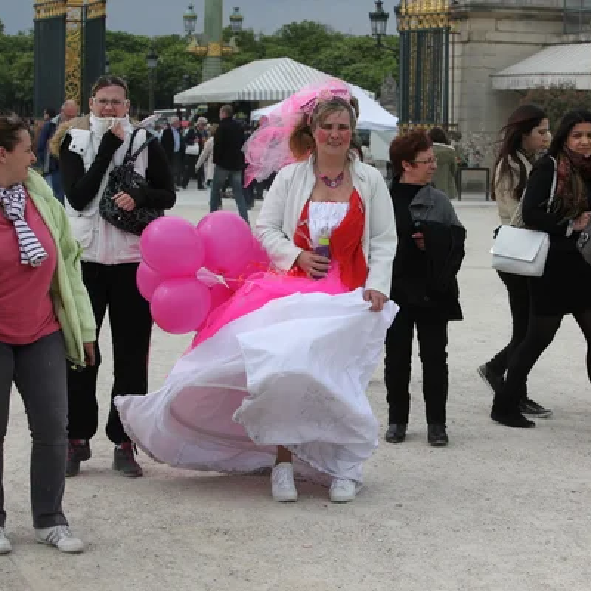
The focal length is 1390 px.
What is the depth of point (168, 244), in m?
5.648
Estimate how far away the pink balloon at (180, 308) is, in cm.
565.6
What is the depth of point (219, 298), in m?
5.879
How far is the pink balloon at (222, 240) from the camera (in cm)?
585.5
